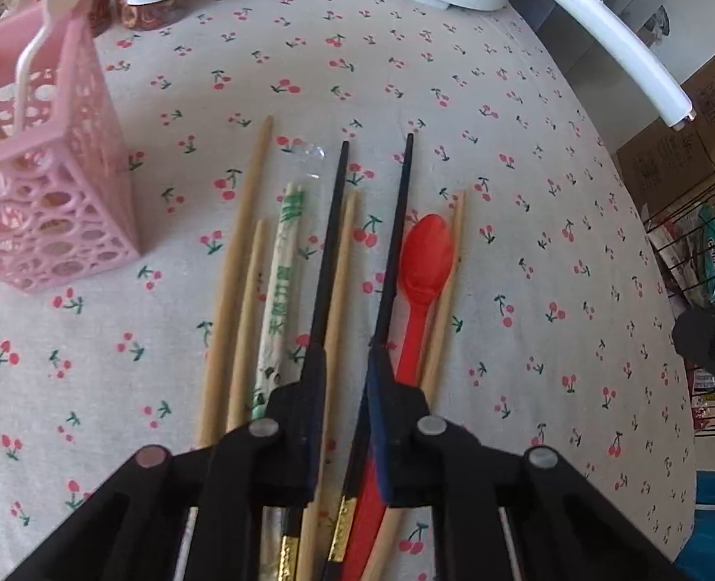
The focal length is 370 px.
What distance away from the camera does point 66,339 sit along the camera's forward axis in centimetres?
12.5

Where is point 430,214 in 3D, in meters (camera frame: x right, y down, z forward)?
(0.040, -0.041, 0.194)

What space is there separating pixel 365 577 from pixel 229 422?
0.308 ft

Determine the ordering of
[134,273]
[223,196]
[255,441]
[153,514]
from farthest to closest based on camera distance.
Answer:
[223,196] → [134,273] → [255,441] → [153,514]

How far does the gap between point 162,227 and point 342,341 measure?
0.10 meters

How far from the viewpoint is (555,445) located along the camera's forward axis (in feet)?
0.57

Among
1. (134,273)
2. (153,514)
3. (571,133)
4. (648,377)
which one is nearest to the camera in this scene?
(153,514)

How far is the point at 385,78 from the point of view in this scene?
8.57 inches

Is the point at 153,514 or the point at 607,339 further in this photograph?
the point at 607,339

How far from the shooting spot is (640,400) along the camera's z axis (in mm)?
200

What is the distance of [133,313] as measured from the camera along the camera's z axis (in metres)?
0.14

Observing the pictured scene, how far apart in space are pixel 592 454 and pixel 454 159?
0.21 meters

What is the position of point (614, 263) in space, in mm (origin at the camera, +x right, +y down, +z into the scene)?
(197, -17, 230)

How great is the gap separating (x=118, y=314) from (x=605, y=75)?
63.61 inches

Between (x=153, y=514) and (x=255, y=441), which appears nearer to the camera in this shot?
(x=153, y=514)

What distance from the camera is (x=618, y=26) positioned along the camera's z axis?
0.19m

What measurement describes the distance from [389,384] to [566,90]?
36.3cm

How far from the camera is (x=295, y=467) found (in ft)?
0.24

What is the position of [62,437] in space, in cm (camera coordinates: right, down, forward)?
(-12.7, 6.8, 11.2)

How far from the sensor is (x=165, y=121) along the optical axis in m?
0.17

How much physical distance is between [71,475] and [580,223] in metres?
0.34

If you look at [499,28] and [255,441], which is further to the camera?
[499,28]

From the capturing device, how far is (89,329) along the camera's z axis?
0.425 feet
